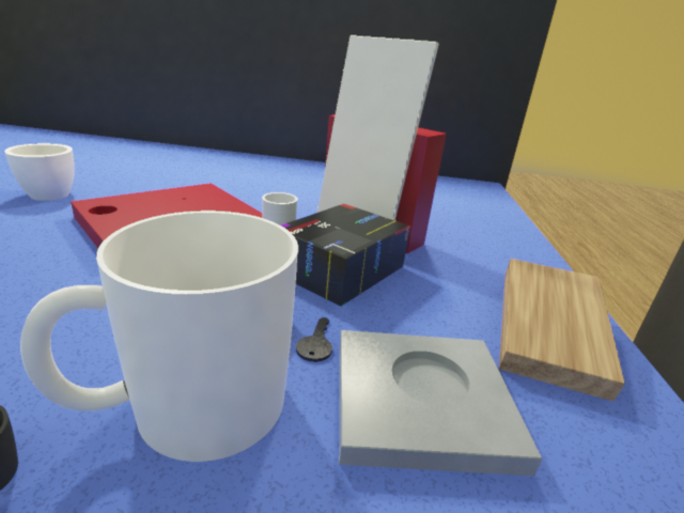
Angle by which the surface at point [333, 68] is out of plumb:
0 degrees
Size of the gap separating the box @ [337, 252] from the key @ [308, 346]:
2.2 centimeters
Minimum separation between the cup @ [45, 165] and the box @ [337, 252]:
27.8 centimeters
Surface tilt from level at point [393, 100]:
80 degrees
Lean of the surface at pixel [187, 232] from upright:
1 degree
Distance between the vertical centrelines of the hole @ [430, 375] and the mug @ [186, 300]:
12.3 centimeters
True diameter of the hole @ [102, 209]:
2.5 centimeters
